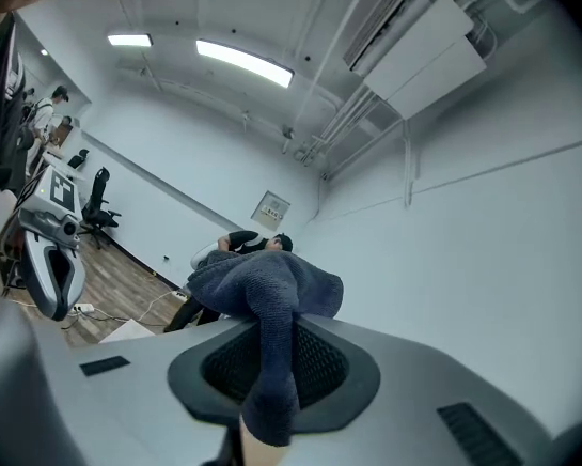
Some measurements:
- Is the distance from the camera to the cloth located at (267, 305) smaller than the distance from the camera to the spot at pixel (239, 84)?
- Yes
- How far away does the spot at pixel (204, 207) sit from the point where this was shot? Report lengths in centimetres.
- Roughly 243.8 cm from the viewpoint.
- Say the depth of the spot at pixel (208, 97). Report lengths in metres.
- Close to 2.022 m.
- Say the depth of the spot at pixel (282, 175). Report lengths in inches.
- About 107.7 in from the camera.
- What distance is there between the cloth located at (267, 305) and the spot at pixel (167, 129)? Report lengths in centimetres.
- Close to 364.3 cm.
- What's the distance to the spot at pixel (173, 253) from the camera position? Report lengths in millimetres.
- Looks like 2285 mm.
